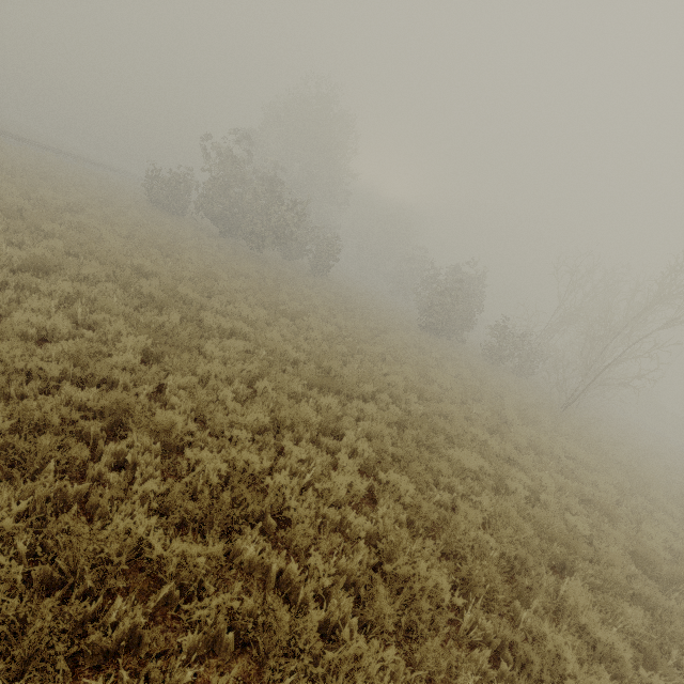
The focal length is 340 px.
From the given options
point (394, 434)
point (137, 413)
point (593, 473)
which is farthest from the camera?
point (593, 473)

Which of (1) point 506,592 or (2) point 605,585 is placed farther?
(2) point 605,585

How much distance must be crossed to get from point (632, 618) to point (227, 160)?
28579mm

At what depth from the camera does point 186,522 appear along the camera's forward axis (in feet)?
13.5

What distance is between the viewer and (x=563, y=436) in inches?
581

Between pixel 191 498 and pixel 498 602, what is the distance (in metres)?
4.43

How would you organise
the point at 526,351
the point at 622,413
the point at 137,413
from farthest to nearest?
the point at 622,413
the point at 526,351
the point at 137,413

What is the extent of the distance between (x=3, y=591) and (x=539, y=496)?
9.72 m

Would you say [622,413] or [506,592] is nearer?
[506,592]

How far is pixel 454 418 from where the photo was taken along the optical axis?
9.72 m

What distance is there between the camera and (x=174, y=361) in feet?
21.3

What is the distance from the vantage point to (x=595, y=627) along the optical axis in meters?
4.76

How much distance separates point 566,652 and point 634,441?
2282 cm

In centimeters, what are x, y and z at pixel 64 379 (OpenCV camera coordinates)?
(-402, 55, 495)

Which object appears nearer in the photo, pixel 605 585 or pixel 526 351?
pixel 605 585

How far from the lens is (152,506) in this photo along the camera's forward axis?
388cm

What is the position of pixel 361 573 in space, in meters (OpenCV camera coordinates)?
(0.25, 2.97, 4.38)

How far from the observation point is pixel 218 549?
344cm

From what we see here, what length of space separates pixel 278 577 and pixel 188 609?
120 centimetres

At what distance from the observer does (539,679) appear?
389 cm

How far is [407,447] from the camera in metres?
7.82

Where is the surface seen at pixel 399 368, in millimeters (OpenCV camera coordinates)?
(2207, 1011, 13203)
